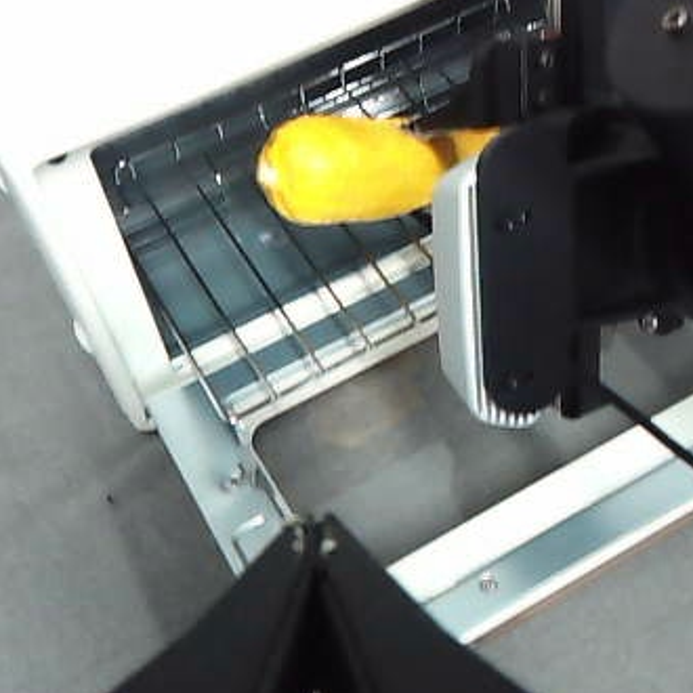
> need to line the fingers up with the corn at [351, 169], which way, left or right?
Confirmed: right.
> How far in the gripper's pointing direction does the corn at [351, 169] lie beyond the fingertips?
Approximately 21.0 centimetres.
